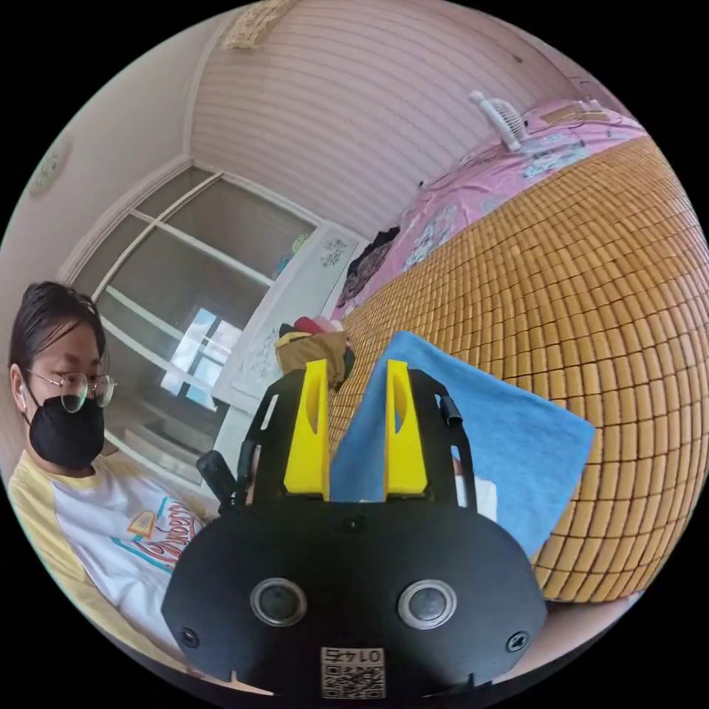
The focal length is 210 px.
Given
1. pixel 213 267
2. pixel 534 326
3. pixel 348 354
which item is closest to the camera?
pixel 534 326

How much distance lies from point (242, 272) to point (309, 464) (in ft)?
6.57

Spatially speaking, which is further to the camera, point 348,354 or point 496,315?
point 348,354

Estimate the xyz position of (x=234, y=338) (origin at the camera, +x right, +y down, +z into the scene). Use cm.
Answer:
(-98.5, -18.7, 148.7)

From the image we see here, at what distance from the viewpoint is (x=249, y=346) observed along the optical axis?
142.5cm

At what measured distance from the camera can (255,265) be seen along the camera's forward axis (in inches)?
66.70

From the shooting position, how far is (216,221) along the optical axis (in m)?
1.54

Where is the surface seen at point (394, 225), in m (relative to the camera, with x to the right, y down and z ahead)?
(0.325, -1.175, 1.546)

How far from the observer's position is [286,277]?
166.0cm

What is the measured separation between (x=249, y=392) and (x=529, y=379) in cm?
153.8

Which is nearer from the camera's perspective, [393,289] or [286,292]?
[393,289]

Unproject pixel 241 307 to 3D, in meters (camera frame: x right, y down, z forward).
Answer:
(-0.972, -0.455, 1.543)

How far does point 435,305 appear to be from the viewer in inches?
22.62

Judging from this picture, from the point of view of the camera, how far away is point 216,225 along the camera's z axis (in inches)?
60.69

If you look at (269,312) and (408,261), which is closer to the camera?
(408,261)

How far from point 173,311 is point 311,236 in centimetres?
146.4

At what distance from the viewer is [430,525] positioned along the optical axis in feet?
0.14

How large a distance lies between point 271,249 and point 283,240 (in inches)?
6.91

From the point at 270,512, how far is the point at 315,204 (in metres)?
2.51

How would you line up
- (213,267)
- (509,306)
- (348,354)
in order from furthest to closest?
(213,267)
(348,354)
(509,306)

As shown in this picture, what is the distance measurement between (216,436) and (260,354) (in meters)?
0.75

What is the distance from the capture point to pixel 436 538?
0.129ft

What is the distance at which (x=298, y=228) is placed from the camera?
1.92m
